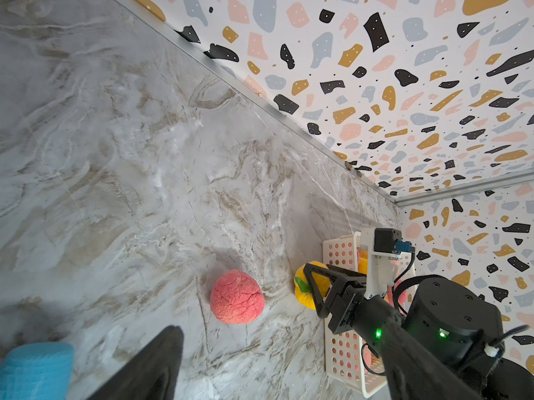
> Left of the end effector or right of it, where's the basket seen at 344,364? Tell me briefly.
To grasp the basket seen at 344,364, the jaws have to slide right.
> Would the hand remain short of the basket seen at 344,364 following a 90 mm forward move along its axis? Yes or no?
Yes.
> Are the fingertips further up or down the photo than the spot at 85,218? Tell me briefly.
In the photo, the fingertips appear further down.
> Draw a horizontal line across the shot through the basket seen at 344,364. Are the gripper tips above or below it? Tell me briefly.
The gripper tips appear above the basket seen at 344,364 in the shot.
